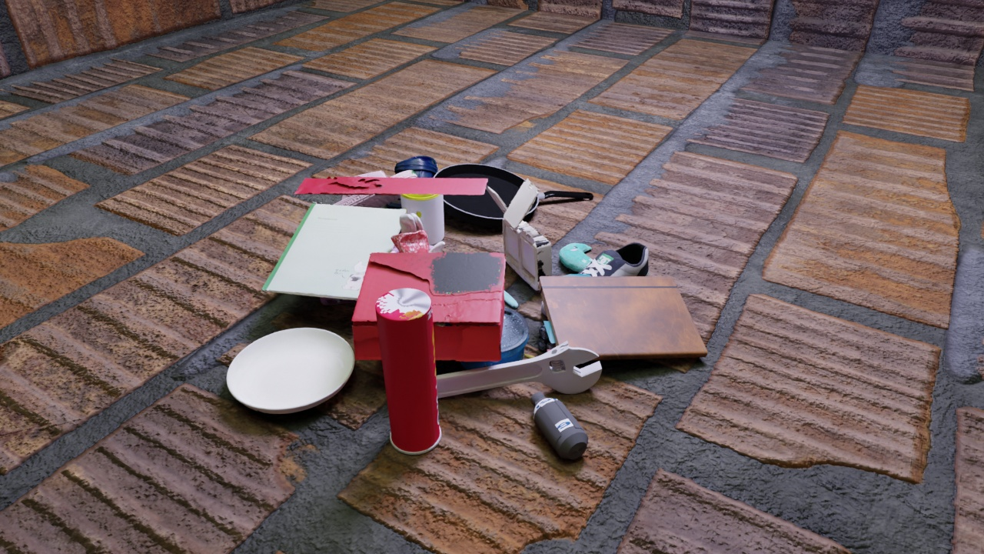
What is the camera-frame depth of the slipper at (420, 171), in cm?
154.1
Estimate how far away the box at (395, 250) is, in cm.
123.1
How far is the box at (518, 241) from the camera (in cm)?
123.1
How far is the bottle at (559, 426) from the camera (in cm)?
94.3
